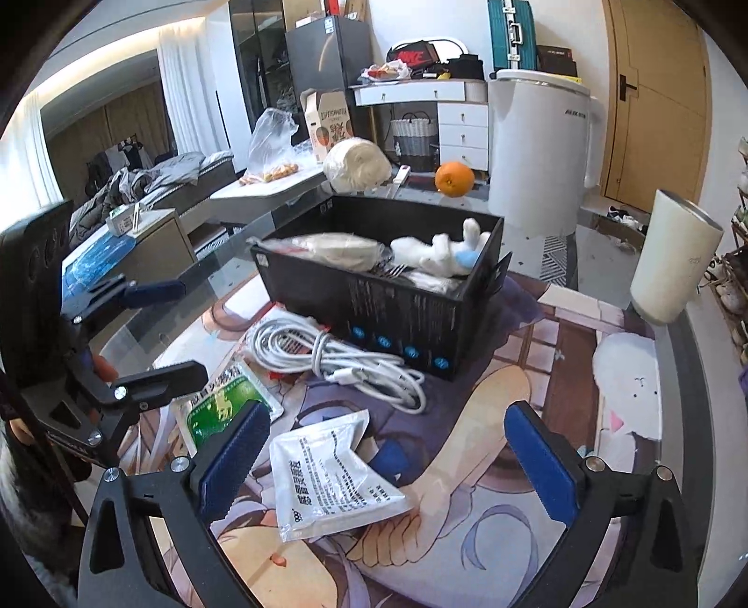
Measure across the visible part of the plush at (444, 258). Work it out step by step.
True size ~ 3.9 cm
Endpoints: (438, 234), (450, 277)
Apparent size = sqrt((450 - 438)**2 + (277 - 234)**2) = 45 px
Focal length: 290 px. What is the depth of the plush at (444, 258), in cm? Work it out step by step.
Distance = focal length * true size / apparent size = 290 * 3.9 / 45 = 25.1 cm
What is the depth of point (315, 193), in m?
0.533
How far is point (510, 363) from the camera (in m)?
0.198
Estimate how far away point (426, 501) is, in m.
0.137
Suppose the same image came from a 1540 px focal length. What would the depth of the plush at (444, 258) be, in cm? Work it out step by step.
Distance = focal length * true size / apparent size = 1540 * 3.9 / 45 = 133.5 cm
